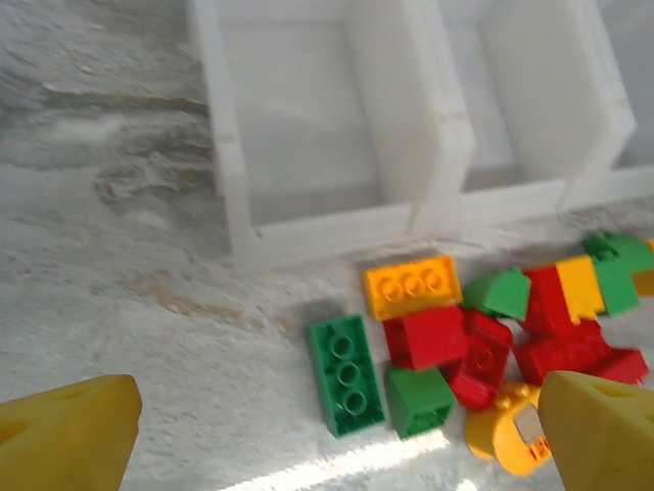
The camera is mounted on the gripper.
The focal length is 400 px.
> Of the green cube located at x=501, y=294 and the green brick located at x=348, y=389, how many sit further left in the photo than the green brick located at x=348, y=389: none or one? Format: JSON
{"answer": "none"}
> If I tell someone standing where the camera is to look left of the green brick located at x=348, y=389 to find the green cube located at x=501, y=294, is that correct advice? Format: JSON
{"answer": "no"}
